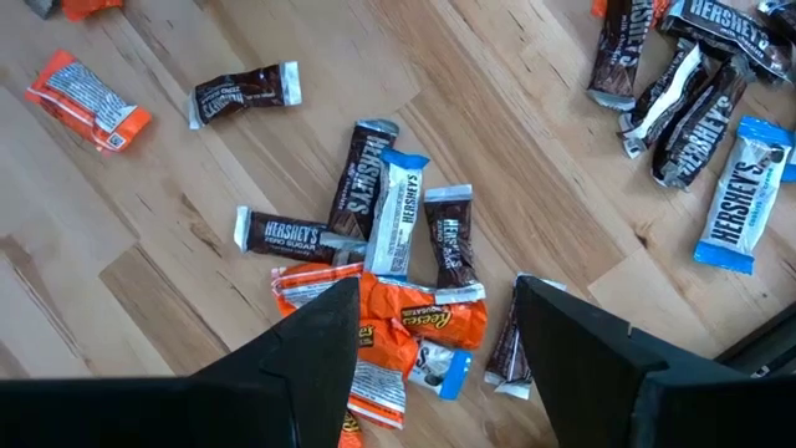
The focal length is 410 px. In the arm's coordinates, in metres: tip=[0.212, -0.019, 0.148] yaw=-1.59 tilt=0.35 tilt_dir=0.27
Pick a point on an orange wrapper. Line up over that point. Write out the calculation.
Orange wrapper: at (67, 91)
Going straight down, the gripper lands at: (446, 249)
Error right in the image ≈ -0.251 m
Error up in the image ≈ 0.102 m
Image right, in the arm's axes = (cos(yaw), sin(yaw)) = (cos(-1.59), sin(-1.59)) = (-0.019, -1.000)
Image up, in the arm's axes = (-sin(yaw), cos(yaw)) = (1.000, -0.019)
Move = error right × image right + error up × image up = -0.251 × (-0.019, -1.000) + 0.102 × (1.000, -0.019) = (0.107, 0.249) m
Goal = tip + move = (0.212, -0.019) + (0.107, 0.249) = (0.319, 0.230) m
Distance to move = √(0.107² + 0.249²) = 0.271 m
Lined up to begin with (within 0.02 m)? 0.271 ≥ 0.02, so no
